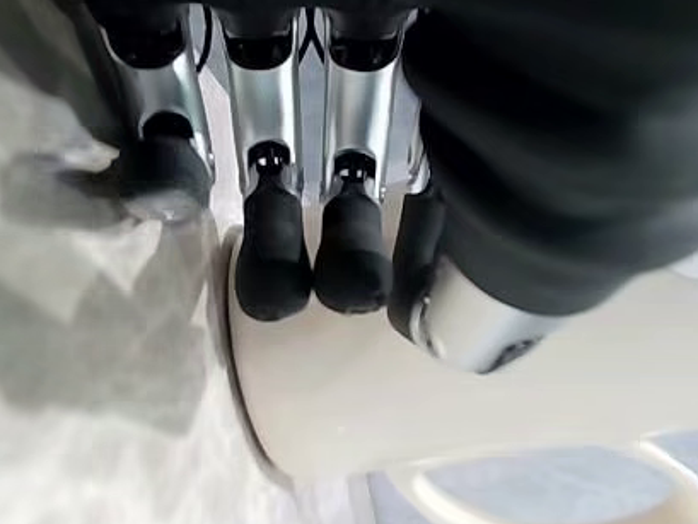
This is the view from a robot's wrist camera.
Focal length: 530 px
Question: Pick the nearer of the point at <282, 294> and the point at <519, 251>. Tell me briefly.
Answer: The nearer one is the point at <519, 251>.

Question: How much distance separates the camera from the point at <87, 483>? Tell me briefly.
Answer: It's 0.089 meters away.

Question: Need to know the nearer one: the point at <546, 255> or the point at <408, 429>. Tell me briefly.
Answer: The point at <546, 255> sits closer.

